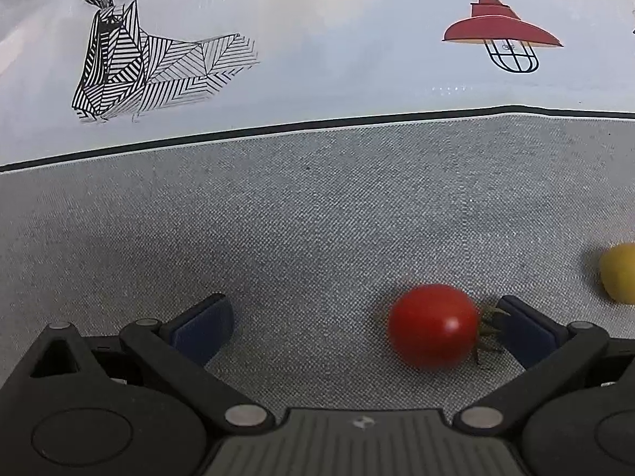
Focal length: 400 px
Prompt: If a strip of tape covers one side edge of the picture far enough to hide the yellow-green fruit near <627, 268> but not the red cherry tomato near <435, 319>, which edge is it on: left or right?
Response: right

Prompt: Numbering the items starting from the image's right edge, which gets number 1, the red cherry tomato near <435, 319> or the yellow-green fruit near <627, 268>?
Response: the yellow-green fruit

